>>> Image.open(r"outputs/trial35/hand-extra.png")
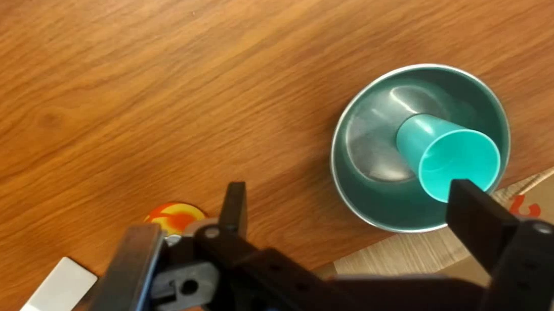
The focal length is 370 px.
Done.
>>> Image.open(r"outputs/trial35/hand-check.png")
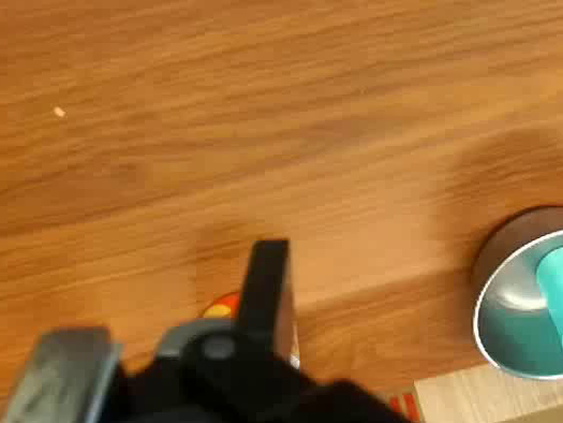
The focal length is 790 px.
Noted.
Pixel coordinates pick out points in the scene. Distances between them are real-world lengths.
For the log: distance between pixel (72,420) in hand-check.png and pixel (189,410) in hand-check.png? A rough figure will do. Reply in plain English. Approximately 18 millimeters.
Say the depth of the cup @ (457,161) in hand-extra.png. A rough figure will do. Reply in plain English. About 268 millimeters from the camera.
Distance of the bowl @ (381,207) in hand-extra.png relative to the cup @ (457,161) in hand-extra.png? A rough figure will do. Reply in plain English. That's roughly 66 millimeters.
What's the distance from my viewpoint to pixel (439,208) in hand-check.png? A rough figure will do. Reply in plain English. It's about 497 millimeters away.
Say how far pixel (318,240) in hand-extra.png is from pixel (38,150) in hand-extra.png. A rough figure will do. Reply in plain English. Approximately 250 millimeters.
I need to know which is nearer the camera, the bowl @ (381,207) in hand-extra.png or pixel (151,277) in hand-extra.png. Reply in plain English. Pixel (151,277) in hand-extra.png is the nearer one.
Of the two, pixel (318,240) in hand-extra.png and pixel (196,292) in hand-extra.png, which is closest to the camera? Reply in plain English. Pixel (196,292) in hand-extra.png is in front.
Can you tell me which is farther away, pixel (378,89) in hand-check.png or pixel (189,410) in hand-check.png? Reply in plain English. Pixel (378,89) in hand-check.png.
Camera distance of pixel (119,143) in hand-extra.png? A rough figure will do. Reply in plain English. The depth is 307 millimeters.
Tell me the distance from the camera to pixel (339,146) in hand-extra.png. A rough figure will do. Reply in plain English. Around 286 millimeters.
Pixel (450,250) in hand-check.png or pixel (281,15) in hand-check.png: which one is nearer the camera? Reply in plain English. Pixel (281,15) in hand-check.png is the nearer one.
